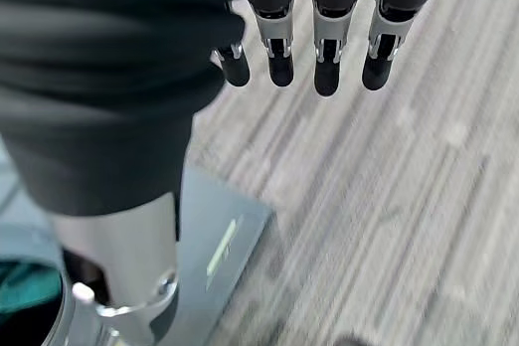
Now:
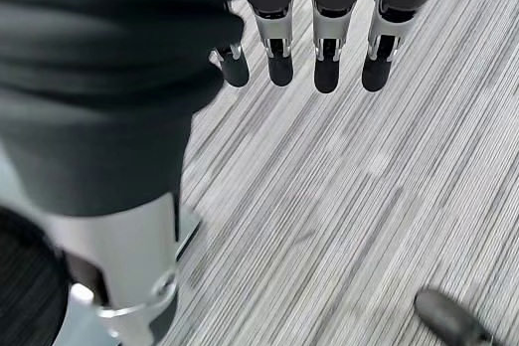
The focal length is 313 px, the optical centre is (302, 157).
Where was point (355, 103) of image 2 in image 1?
[417, 76]
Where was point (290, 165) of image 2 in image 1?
[360, 145]
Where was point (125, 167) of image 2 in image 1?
on the gripper
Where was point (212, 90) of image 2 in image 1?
on the gripper
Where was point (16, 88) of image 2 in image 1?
on the gripper
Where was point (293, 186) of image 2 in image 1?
[368, 166]
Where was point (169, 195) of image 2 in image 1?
on the gripper
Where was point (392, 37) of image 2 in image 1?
on the gripper
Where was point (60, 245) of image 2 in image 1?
on the gripper
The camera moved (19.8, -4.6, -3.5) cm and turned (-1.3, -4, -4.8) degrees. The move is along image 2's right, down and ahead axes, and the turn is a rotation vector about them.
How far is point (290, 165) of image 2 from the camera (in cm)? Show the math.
Same point in image 1: (360, 145)
Lens distortion: small
With the camera's turn undone = (360, 145) rotated by (1.3, 4, 4.8) degrees = (384, 144)
Shift in x = 384 - 290 = 94 px
Pixels from centre = 384 - 302 = 82 px
Depth = (focal length × move right - pixels from centre × move ahead) / shift = (313 × 19.8 - 82 × (-3.5)) / 94 = (6197.4 - (-287)) / 94 = 6484.4 / 94 = 69.0 cm
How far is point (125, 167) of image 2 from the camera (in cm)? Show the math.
Same point in image 1: it moves with the camera, so can't triangulate
Depth by eye ≈ 5.6 cm
